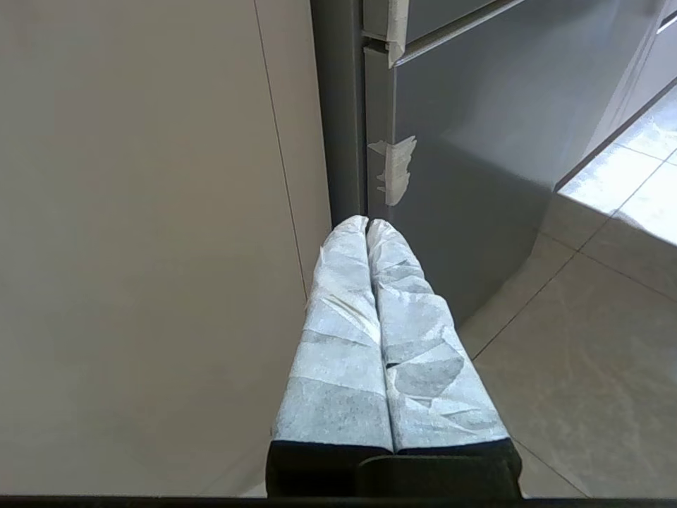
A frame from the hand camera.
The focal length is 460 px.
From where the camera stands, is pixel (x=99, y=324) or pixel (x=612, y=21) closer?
pixel (x=99, y=324)
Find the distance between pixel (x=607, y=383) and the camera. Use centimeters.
about 114.4 centimetres
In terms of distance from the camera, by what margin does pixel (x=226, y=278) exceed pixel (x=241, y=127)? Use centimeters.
about 11.8 centimetres
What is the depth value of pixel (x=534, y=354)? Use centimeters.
about 121.8 centimetres
